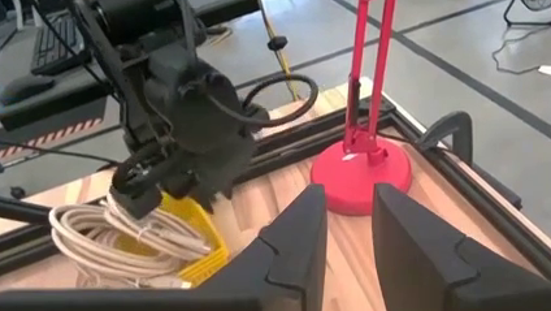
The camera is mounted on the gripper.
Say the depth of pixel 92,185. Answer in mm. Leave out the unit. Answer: 790
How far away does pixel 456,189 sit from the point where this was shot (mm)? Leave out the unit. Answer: 558
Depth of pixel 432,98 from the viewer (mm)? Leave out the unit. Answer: 2200
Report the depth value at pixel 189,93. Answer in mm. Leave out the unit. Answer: 322
